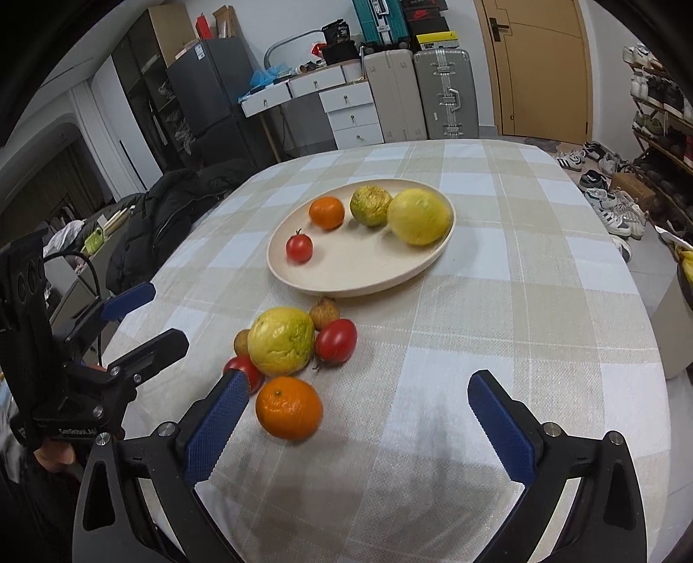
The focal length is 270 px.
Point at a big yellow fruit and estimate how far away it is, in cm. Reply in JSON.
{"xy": [280, 337], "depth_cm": 16.9}
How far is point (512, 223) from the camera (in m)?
0.249
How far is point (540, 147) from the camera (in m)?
1.437
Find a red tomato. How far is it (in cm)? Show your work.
Location: (335, 343)
Opposite edges: (331, 364), (340, 318)
Size in pixels = √((340 - 331)² + (364 - 318)²) = 47 px
Real size ≈ 3.3 cm
Depth = focal length × real size / size in pixels = 270 × 3.3 / 47 = 19.0 cm
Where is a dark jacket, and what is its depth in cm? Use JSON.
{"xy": [162, 219], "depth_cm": 63.3}
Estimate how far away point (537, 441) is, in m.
0.057
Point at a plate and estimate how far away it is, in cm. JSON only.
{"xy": [354, 259], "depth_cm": 26.1}
